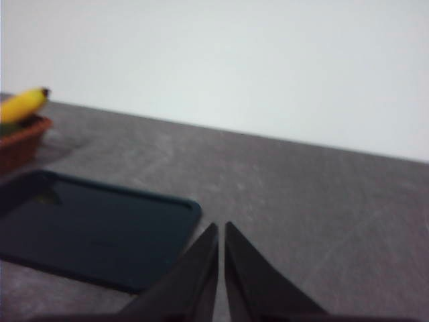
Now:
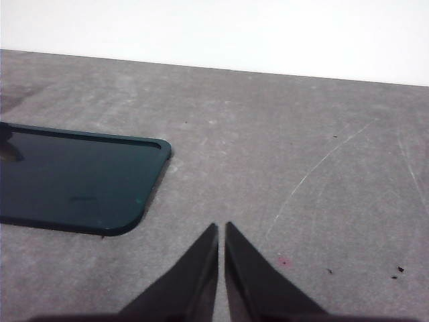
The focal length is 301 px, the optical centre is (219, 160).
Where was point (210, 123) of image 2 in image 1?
[239, 187]
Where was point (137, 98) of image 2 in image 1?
[173, 157]
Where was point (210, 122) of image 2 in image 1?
[238, 186]
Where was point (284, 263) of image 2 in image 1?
out of view
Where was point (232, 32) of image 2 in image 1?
[265, 103]
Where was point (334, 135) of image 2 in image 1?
[360, 211]
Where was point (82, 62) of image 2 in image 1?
[127, 120]
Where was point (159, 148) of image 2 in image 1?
[190, 209]
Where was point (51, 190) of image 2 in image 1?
[89, 242]
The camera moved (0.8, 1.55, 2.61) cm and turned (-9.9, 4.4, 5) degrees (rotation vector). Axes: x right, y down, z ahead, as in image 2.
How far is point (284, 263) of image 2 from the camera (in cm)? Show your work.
Same point in image 1: out of view, so can't triangulate
Estimated depth ≈ 25.4 cm
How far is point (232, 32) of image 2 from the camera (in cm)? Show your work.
Same point in image 1: (265, 103)
Lens distortion: small
Corrected for the turn = (265, 103) rotated by (9.9, -4.4, -5) degrees = (236, 44)
Disparity in y = 44 - 32 = 12 px
Pixels from centre = 44 - 160 = -116 px
Depth = (focal length × move down - pixels from centre × move ahead) / disparity = (301 × 1.55 - (-116) × 2.61) / 12 = (466.55 - (-302.76)) / 12 = 769.31 / 12 = 64.1 cm
